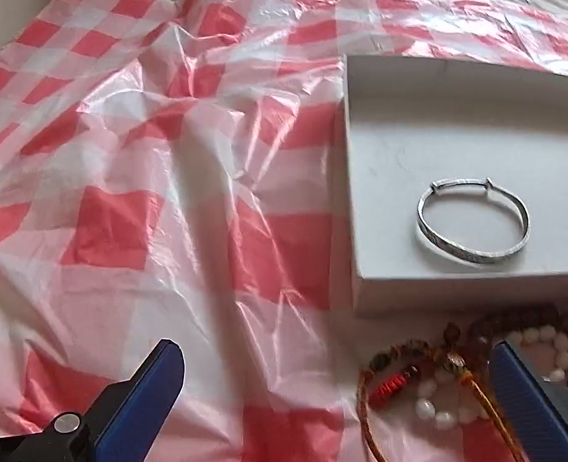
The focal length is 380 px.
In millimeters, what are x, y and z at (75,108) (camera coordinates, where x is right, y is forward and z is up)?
(-184, 283, 105)

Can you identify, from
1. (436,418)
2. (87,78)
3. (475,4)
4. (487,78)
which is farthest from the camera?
(475,4)

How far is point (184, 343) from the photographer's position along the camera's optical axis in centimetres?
16.7

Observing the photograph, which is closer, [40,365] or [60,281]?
[40,365]

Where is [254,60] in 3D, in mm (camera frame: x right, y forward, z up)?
(-34, 363, 173)

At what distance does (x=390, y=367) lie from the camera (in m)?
0.151

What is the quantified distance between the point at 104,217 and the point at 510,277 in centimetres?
21.0

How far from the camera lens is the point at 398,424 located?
135 mm

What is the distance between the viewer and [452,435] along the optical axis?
0.130m

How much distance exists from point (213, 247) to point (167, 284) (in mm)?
31

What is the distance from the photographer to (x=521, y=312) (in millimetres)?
154

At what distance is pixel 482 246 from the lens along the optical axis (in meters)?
0.184

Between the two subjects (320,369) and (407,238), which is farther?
(407,238)

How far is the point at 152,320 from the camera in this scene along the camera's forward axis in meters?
0.170

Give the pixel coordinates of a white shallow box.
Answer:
(355, 180)

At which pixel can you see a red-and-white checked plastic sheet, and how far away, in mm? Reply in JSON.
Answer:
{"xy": [120, 236], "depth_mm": 195}

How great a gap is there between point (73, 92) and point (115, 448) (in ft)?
1.280

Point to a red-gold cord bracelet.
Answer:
[434, 453]

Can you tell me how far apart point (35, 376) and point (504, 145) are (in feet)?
1.045

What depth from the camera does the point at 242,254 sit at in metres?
0.191
